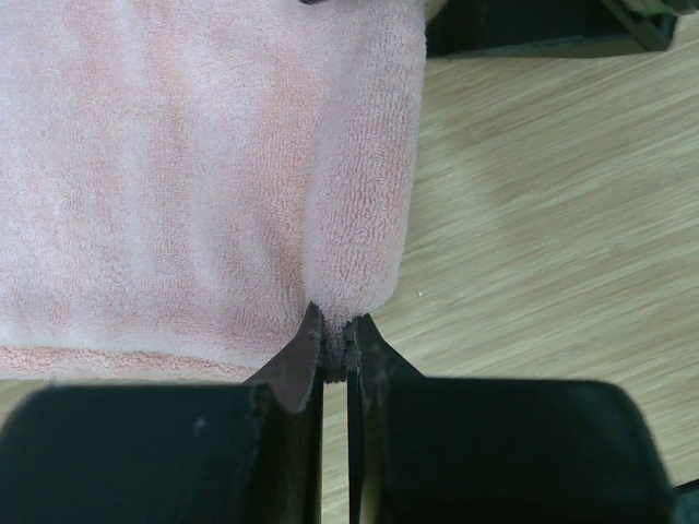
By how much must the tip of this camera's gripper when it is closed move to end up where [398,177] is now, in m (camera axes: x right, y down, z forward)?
(0.019, -0.046, -0.012)

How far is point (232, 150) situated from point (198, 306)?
2.53 inches

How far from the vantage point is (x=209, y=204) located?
0.563ft

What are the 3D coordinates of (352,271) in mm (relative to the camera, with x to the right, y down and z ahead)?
(1, 2, 128)

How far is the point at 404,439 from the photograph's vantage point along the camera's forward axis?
0.04 meters

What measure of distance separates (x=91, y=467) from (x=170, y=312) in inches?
6.03

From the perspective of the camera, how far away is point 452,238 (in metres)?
0.20

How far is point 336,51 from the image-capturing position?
6.31 inches

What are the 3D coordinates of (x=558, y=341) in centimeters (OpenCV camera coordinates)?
(10.1, 3.7, 20.7)

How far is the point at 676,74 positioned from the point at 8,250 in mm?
298

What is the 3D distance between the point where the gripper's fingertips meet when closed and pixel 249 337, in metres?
0.04

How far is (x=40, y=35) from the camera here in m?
0.17

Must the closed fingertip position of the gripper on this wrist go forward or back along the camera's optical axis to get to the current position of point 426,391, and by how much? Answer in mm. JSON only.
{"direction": "back", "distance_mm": 115}

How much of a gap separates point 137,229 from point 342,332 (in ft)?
0.34

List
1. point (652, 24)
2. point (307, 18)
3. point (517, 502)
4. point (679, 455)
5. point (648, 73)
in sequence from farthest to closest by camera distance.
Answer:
point (679, 455) > point (648, 73) > point (307, 18) > point (652, 24) > point (517, 502)

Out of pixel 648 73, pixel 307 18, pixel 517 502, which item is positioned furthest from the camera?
pixel 648 73

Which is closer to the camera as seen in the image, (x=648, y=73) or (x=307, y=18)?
(x=307, y=18)

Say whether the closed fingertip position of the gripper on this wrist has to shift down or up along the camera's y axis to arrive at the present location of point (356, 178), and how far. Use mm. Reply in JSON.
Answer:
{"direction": "up", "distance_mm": 45}

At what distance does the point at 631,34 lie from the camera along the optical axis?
0.423 feet

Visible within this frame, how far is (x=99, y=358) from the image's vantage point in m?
0.18

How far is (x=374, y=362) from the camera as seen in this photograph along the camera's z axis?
3.67 inches

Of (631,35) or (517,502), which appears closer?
(517,502)

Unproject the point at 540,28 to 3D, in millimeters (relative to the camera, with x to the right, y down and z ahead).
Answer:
(64, -80, 144)

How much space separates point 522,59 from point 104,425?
0.21 m

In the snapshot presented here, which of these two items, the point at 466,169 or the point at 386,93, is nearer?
the point at 386,93

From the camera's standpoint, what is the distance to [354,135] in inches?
5.32

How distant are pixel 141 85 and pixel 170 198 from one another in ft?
0.15
